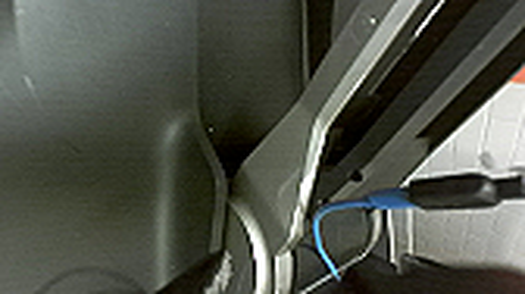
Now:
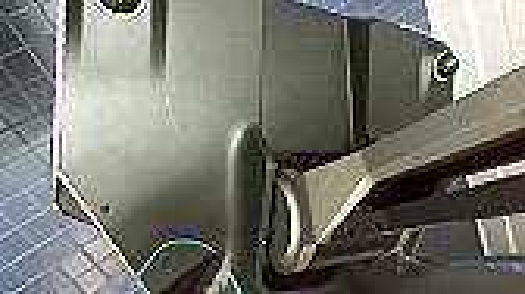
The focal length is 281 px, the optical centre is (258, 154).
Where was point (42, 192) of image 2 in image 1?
out of view
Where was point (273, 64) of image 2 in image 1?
[213, 20]
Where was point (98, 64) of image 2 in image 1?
out of view
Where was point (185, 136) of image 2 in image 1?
[77, 143]
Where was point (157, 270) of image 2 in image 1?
out of view
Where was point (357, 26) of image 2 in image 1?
out of view
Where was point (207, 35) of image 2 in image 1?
out of view
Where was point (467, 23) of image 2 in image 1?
out of view
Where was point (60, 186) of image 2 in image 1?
out of view
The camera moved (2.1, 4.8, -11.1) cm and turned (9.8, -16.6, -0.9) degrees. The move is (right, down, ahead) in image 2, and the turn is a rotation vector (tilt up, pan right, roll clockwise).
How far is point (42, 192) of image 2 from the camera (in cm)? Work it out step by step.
In image 1: out of view, so can't triangulate
Depth by eye ≈ 52.7 cm
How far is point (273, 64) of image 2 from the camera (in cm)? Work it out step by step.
In image 1: (213, 20)
Lens distortion: small
With the camera's turn undone = (213, 20) rotated by (-9.8, 16.6, 0.9) degrees = (297, 76)
Shift in x = 297 - 273 = 24 px
Pixels from centre = 297 - 258 = 39 px
Depth = (focal length * move right - pixels from centre * move ahead) / shift = (281 * 2.1 - 39 * (-11.1)) / 24 = (590.1 - (-432.9)) / 24 = 1023 / 24 = 42.6 cm
